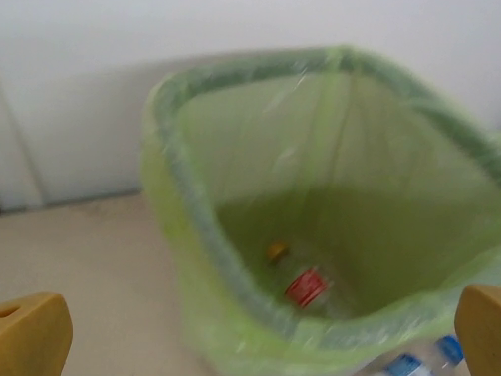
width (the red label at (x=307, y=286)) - 31 mm
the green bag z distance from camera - 450 mm
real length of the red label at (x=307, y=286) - 43 mm
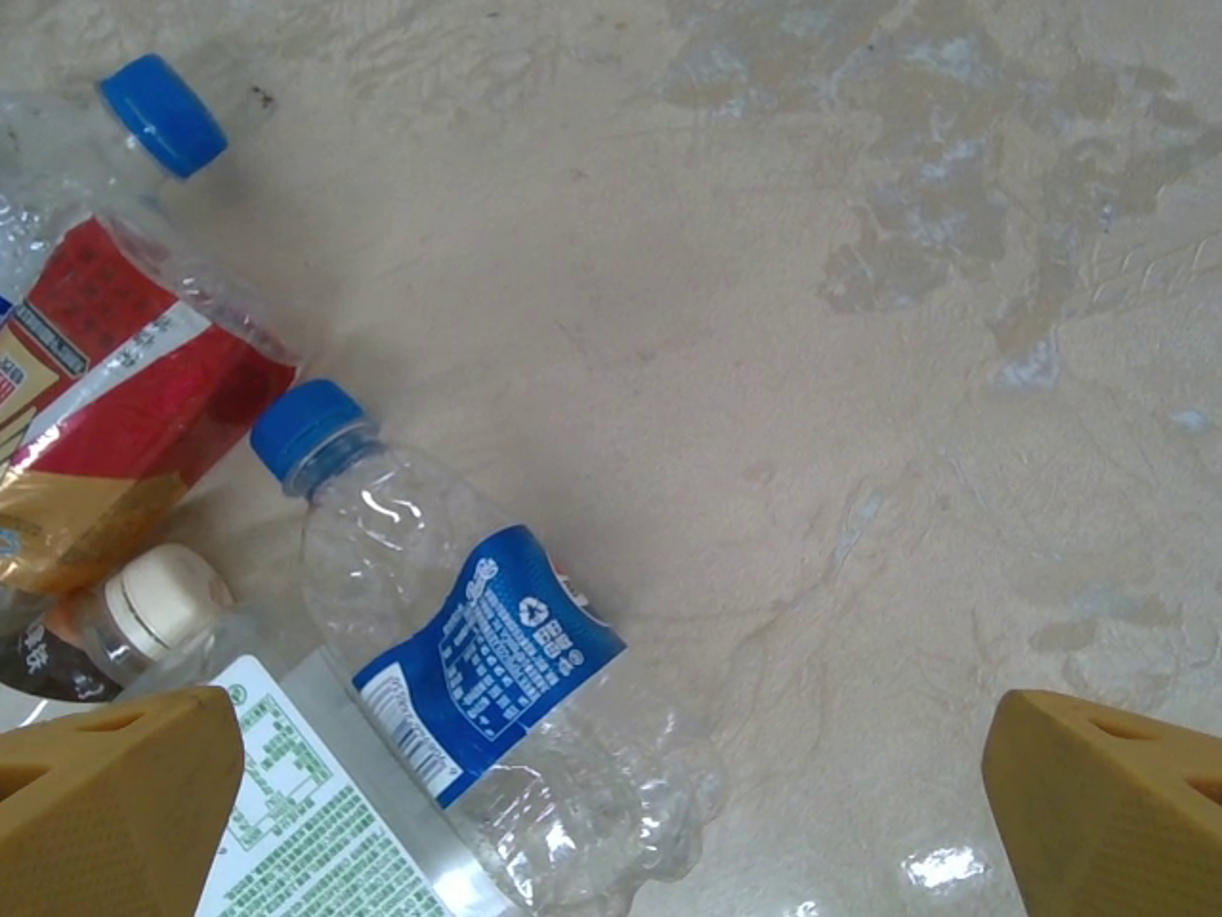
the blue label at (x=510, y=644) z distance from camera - 173 mm
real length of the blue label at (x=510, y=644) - 58 mm
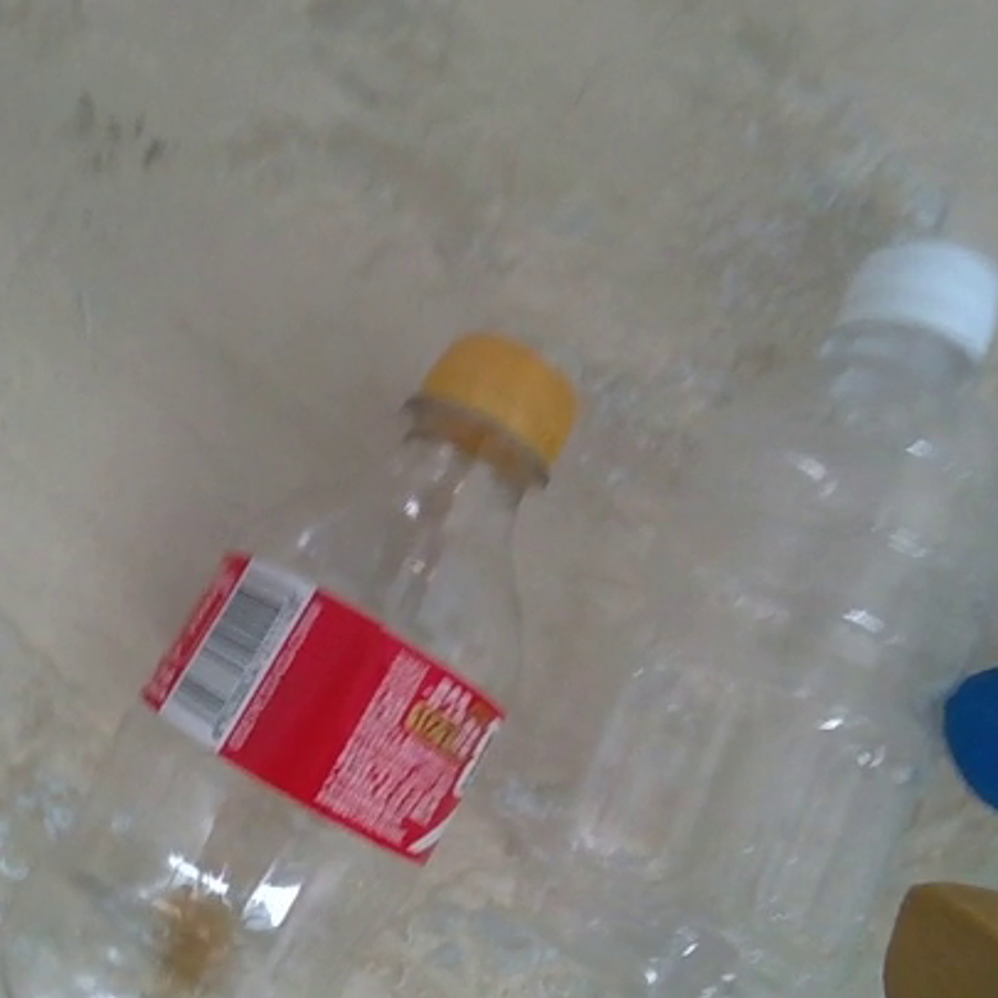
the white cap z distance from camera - 198 mm
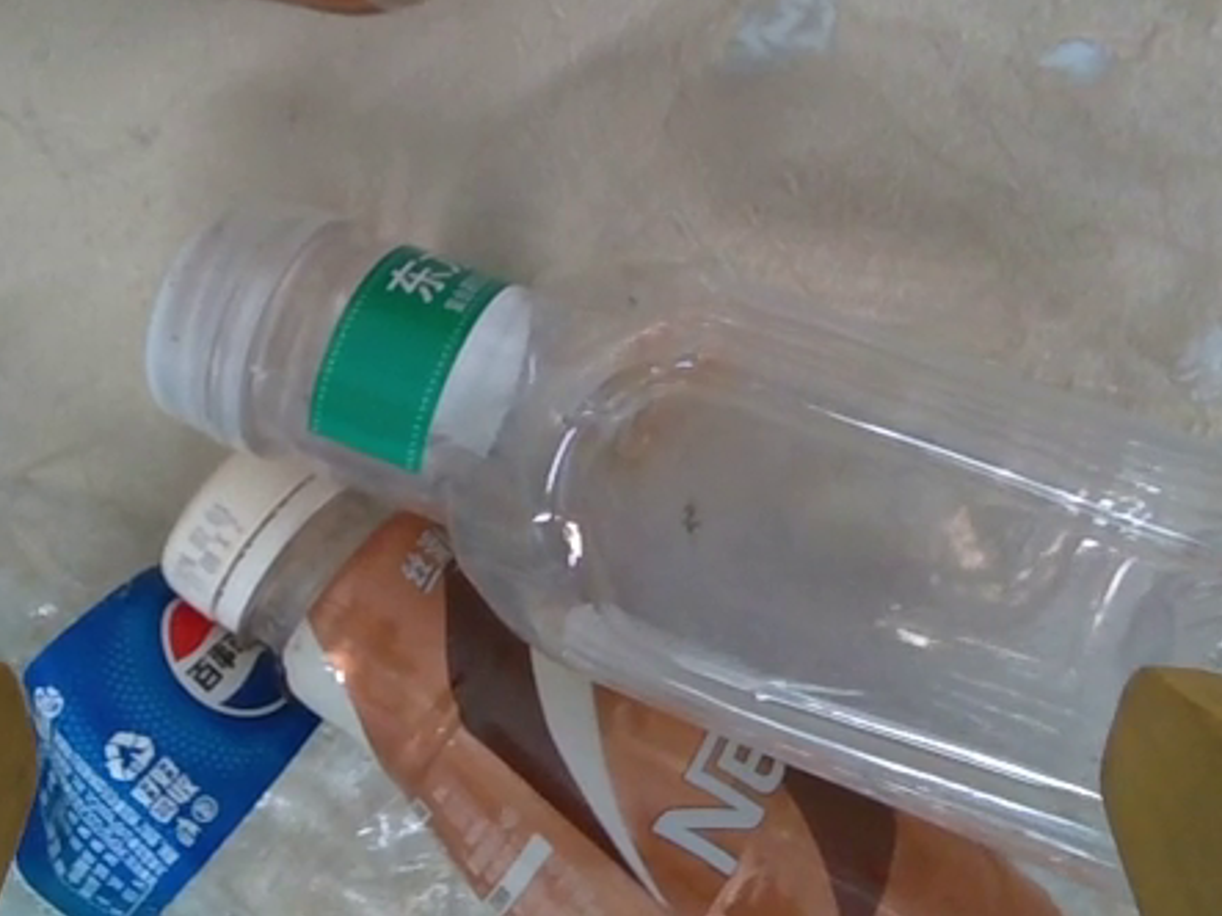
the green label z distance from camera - 156 mm
